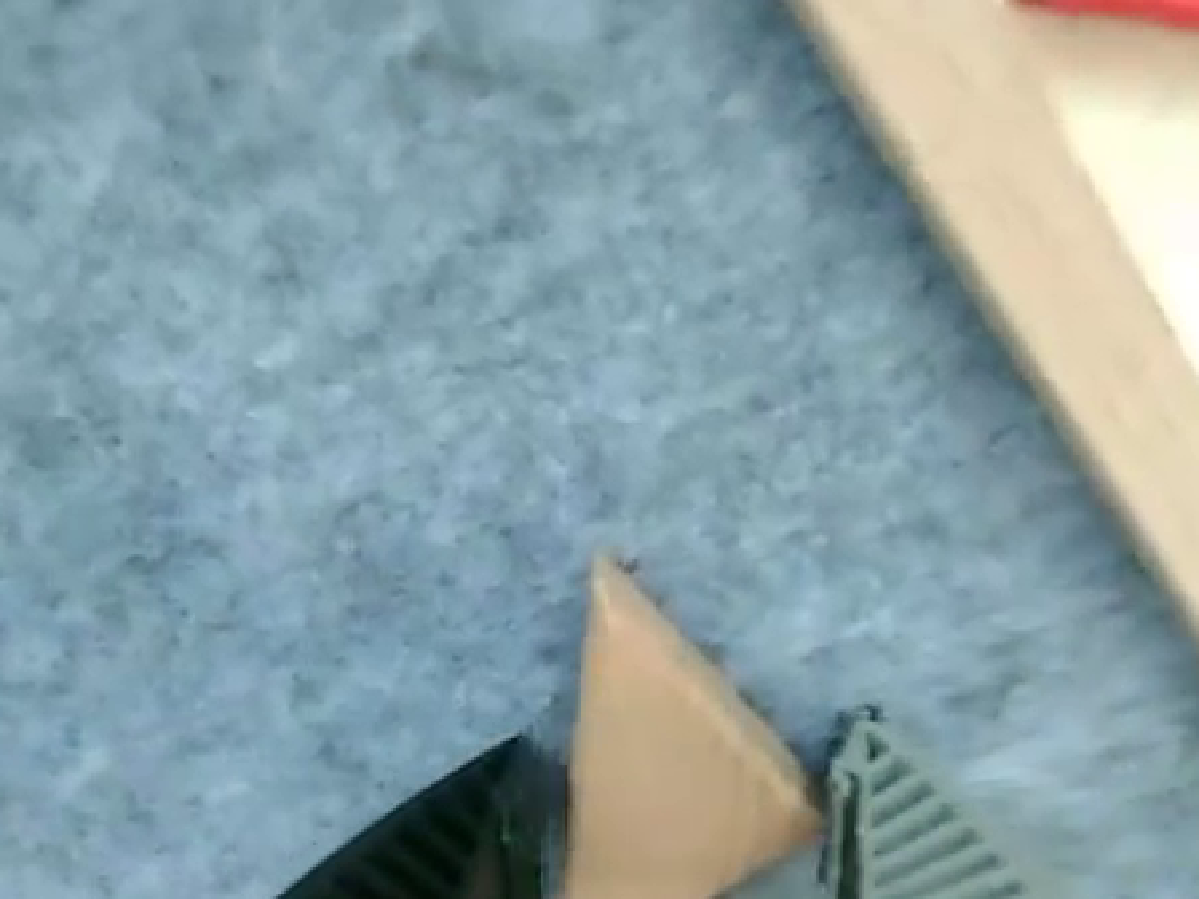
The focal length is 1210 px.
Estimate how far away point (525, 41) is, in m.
0.089
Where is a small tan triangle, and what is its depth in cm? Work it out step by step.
Position in the image: (662, 782)
Endpoints: (568, 769), (812, 797)
Span in pixels = √((812 − 568)² + (797 − 769)²) = 246 px
Actual span ≈ 2.3 cm
Depth = focal length × actual span ÷ span in pixels = 1210 × 2.3 ÷ 246 = 11.3 cm
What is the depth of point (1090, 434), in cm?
9.5
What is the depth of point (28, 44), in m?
0.087
